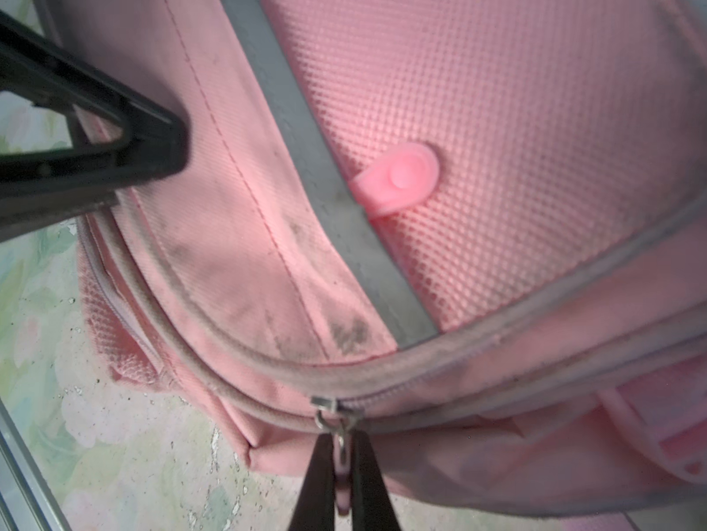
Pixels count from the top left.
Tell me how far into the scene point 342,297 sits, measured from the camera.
Approximately 7.3 cm.
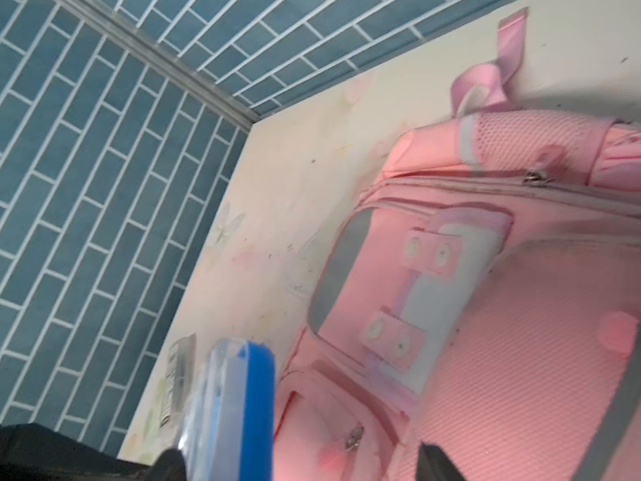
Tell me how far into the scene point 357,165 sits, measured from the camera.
Approximately 52.1 cm.
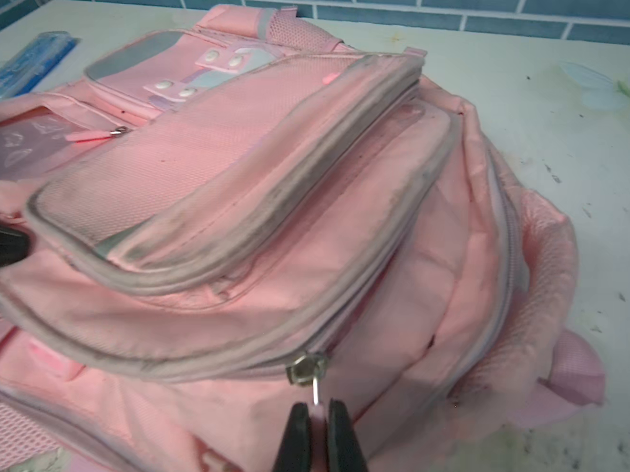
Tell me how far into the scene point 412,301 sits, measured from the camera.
Approximately 13.9 cm.
